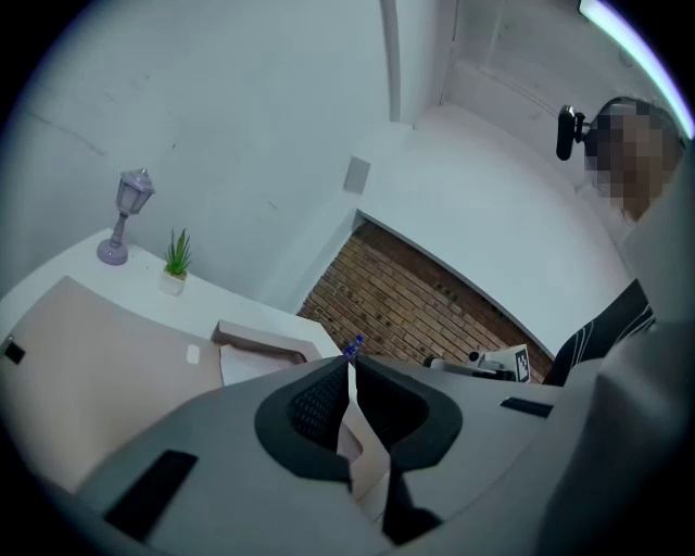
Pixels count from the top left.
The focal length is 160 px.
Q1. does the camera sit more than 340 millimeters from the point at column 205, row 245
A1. Yes

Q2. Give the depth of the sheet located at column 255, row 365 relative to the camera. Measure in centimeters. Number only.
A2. 27.0

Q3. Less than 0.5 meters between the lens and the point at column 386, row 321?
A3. No

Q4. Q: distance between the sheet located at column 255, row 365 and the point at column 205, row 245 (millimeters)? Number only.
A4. 507

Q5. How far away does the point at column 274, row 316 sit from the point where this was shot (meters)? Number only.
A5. 0.496

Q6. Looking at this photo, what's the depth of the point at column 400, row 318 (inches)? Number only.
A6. 39.8

